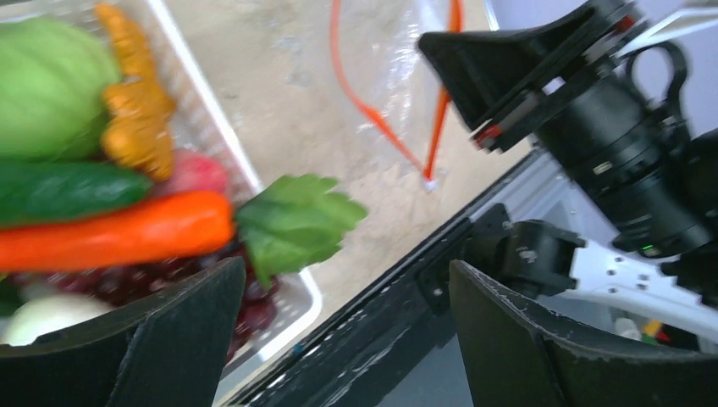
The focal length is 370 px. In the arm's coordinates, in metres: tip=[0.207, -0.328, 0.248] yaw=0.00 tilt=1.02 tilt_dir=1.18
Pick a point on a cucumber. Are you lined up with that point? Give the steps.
Cucumber: pixel (68, 191)
Going straight down, the gripper lands at: (254, 250)
Gap right in the picture ≈ -0.107 m
Gap up in the picture ≈ 0.035 m
Picture right, in the arm's axes = (cos(yaw), sin(yaw)) = (cos(0.00), sin(0.00)) = (1.000, 0.000)
Picture up, in the arm's axes = (-sin(yaw), cos(yaw)) = (0.000, 1.000)
Move = gap right × picture right + gap up × picture up = -0.107 × (1.000, 0.000) + 0.035 × (0.000, 1.000) = (-0.107, 0.035) m
New position = tip + move = (0.207, -0.328) + (-0.107, 0.035) = (0.100, -0.293) m
Distance to move = √((-0.107)² + 0.035²) = 0.113 m
Lined up (within 0.02 m)? 0.113 ≥ 0.02, so no
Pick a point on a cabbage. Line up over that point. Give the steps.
Cabbage: pixel (41, 85)
Going straight down, the gripper lands at: (254, 250)
Gap right in the picture ≈ -0.123 m
Gap up in the picture ≈ 0.096 m
Picture right, in the arm's axes = (cos(yaw), sin(yaw)) = (cos(0.00), sin(0.00)) = (1.000, 0.000)
Picture up, in the arm's axes = (-sin(yaw), cos(yaw)) = (0.000, 1.000)
Move = gap right × picture right + gap up × picture up = -0.123 × (1.000, 0.000) + 0.096 × (0.000, 1.000) = (-0.123, 0.096) m
New position = tip + move = (0.207, -0.328) + (-0.123, 0.096) = (0.084, -0.232) m
Distance to move = √((-0.123)² + 0.096²) = 0.156 m
Lined up before the move (within 0.02 m)? 0.156 ≥ 0.02, so no
